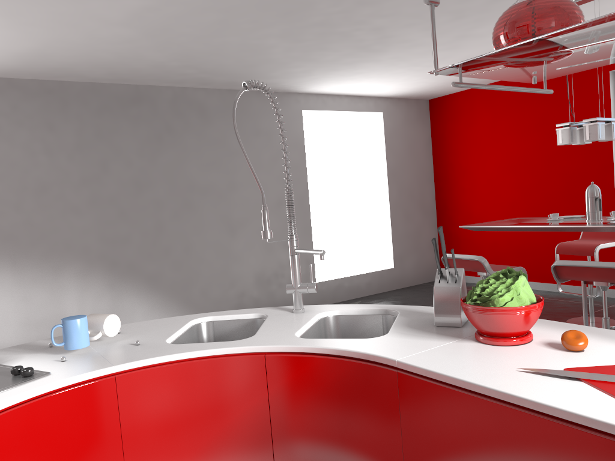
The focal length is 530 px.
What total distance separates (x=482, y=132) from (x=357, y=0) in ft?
12.9

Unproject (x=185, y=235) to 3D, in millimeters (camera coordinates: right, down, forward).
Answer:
(-1276, 47, 5586)

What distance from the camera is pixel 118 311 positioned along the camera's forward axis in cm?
520

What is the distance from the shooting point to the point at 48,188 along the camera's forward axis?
15.9 ft

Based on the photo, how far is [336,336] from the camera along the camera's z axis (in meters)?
2.12

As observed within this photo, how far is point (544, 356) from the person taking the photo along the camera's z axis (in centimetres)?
137

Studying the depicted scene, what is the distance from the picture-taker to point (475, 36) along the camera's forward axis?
4.58 m

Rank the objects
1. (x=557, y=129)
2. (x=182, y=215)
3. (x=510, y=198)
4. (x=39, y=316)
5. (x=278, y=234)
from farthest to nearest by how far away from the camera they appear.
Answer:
(x=510, y=198)
(x=278, y=234)
(x=182, y=215)
(x=39, y=316)
(x=557, y=129)

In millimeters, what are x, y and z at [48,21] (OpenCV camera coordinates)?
(-1663, -1343, 3418)

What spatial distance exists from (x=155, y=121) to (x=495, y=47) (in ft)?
15.0

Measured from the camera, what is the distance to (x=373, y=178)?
740 centimetres

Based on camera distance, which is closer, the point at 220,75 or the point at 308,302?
the point at 220,75

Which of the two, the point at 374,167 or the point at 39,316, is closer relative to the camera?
the point at 39,316

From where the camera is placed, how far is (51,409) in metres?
1.47

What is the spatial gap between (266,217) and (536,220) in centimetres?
310

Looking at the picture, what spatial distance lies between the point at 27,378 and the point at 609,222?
359cm

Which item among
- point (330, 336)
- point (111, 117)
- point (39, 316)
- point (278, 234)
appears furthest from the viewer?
point (278, 234)

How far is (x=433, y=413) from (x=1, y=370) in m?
1.29

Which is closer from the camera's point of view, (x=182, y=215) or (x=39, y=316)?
(x=39, y=316)

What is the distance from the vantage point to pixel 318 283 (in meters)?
6.54

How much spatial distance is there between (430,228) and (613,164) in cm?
259

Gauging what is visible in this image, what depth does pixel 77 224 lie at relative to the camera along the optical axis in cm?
499

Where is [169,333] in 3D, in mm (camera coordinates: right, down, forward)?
(-510, 379, 1961)
